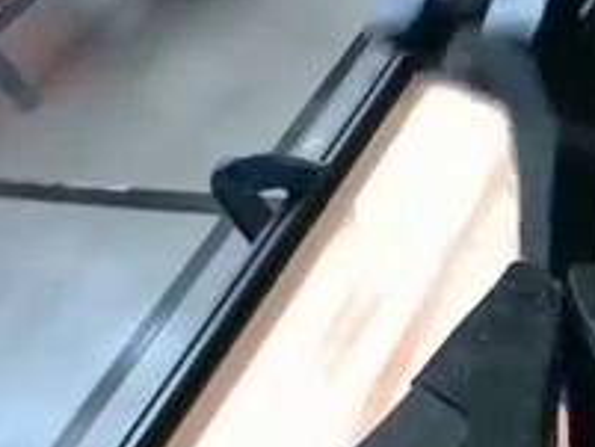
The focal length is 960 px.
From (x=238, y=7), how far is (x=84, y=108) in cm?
64.0

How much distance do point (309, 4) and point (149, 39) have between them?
2.478 feet

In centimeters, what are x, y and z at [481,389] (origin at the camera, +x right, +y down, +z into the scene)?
(1.4, 1.3, 7.3)

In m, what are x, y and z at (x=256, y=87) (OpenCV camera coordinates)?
(-0.116, -0.419, 2.988)

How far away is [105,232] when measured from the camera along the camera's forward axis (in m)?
2.81

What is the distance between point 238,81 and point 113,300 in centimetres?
88.0

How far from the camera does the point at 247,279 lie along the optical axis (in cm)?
67.3

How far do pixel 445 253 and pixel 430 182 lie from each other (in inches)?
2.95

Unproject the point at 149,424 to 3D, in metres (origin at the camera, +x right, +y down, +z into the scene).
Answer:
(-0.086, 0.121, 0.620)

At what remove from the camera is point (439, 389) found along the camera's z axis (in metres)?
0.07

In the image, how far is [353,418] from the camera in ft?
1.80

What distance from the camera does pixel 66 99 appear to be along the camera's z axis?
3.65 meters

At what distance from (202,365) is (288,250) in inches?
3.96

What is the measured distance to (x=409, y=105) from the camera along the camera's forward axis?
750 mm

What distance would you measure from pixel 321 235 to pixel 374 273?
73 millimetres

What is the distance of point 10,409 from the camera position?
2439 millimetres

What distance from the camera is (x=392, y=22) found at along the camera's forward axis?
252 mm

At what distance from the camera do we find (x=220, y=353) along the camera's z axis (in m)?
0.65
